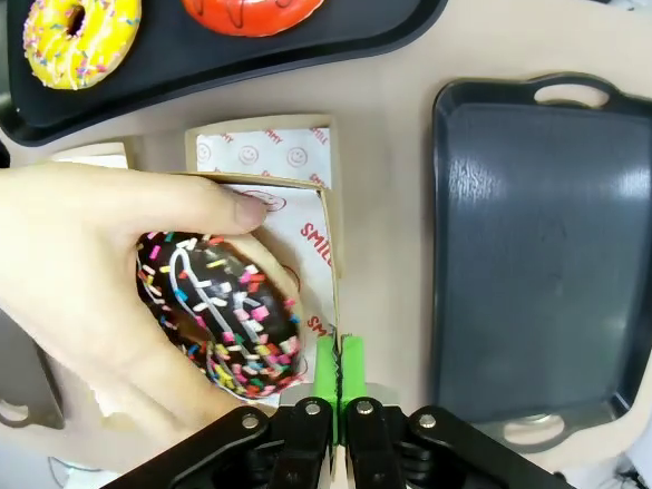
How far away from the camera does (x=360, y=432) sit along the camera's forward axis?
92 millimetres

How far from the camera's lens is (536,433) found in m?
0.413

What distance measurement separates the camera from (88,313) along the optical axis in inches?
4.98

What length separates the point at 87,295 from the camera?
12.6 cm

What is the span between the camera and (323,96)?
34.1 cm

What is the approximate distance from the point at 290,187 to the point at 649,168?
1.345 feet

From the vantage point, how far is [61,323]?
0.126 metres

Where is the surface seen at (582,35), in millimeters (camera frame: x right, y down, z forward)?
(253, -210, 305)

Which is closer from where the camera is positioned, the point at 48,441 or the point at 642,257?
the point at 642,257

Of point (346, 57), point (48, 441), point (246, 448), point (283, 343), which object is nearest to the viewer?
point (246, 448)

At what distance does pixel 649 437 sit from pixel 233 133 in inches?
86.36

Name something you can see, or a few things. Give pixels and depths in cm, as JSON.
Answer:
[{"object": "small dark tray", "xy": [342, 42], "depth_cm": 32.3}, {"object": "held box", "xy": [305, 223], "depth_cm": 14.6}]

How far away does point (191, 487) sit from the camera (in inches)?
3.17

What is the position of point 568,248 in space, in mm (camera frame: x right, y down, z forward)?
(246, 4, 358)

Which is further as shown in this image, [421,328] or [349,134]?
[421,328]

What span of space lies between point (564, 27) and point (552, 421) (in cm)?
45.0

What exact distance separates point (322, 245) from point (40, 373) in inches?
20.95

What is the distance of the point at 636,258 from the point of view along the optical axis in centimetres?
35.6
